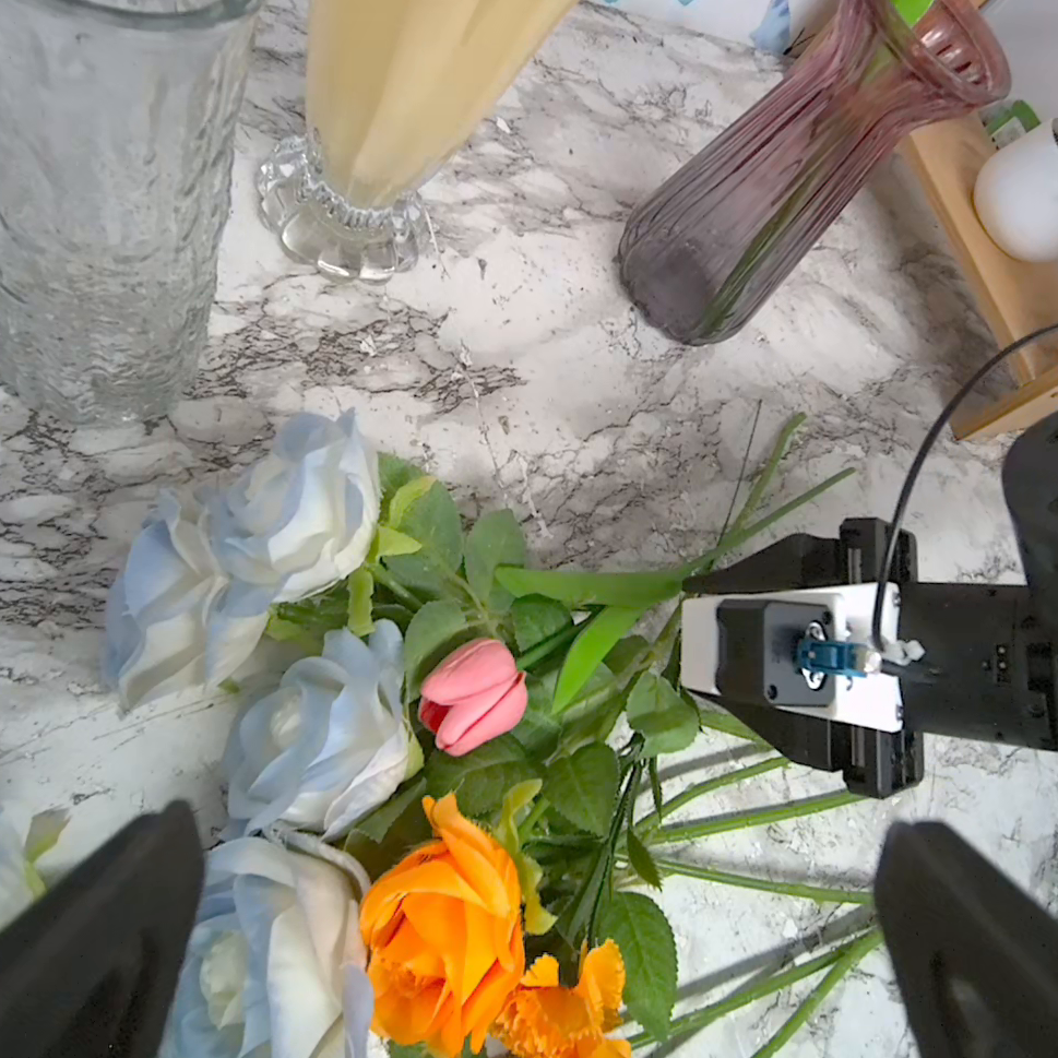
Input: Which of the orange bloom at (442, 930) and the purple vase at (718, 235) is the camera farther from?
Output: the purple vase
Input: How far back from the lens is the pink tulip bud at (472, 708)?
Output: about 26.2 centimetres
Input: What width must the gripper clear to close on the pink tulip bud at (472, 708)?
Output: about 3.8 centimetres
